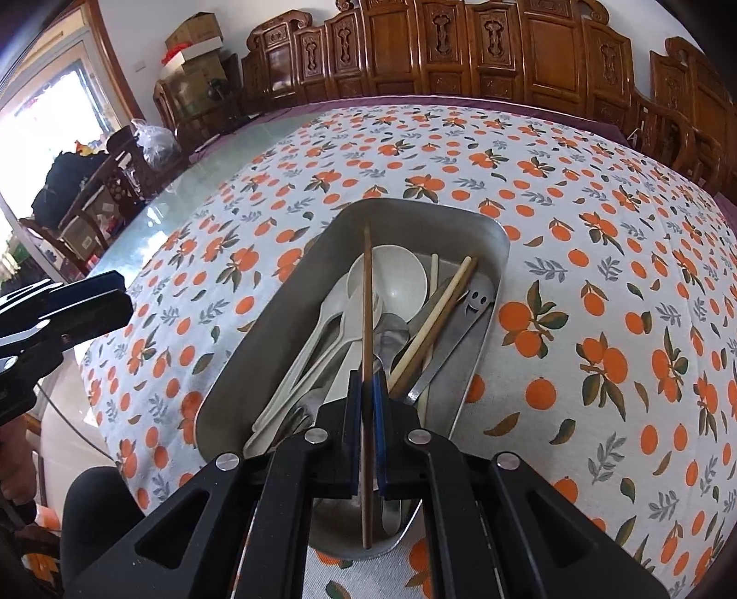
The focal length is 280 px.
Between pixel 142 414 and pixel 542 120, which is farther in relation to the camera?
pixel 542 120

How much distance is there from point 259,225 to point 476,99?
1031 millimetres

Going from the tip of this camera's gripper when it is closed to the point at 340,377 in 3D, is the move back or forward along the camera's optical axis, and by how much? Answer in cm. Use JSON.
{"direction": "forward", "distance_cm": 3.2}

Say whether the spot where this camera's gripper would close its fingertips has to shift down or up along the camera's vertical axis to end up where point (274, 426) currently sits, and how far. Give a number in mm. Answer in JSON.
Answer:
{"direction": "down", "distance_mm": 38}

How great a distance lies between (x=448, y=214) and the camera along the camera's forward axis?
188 millimetres

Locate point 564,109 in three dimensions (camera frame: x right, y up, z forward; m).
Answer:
(0.769, 0.783, 0.685)

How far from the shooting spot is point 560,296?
7.20 inches

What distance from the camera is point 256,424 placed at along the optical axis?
166mm

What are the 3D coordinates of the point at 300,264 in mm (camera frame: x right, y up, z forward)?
(-43, 30, 178)

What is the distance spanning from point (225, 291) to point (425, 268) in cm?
19.5

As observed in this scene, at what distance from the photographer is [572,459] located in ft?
0.390

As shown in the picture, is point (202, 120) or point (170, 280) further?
point (202, 120)

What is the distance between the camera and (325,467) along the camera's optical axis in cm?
7.0

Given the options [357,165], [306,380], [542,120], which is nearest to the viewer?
[306,380]

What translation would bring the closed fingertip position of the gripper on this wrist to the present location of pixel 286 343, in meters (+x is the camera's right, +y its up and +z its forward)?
(-0.055, 0.015, 0.055)

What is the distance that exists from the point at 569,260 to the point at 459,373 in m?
0.148

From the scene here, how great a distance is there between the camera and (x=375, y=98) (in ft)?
3.247

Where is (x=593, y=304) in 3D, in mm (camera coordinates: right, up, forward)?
(178, 5, 171)

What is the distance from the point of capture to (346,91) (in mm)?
1104

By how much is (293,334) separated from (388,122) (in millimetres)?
475

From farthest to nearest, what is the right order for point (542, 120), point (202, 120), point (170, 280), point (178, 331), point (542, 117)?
point (202, 120) > point (542, 117) > point (542, 120) > point (170, 280) > point (178, 331)

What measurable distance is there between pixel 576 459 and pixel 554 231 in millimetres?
201

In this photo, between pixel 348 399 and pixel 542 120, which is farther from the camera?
pixel 542 120

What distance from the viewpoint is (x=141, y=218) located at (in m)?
0.530

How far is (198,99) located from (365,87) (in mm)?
1074

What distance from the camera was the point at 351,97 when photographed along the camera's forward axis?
3.695 feet

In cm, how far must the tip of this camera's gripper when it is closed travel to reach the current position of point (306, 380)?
5.9
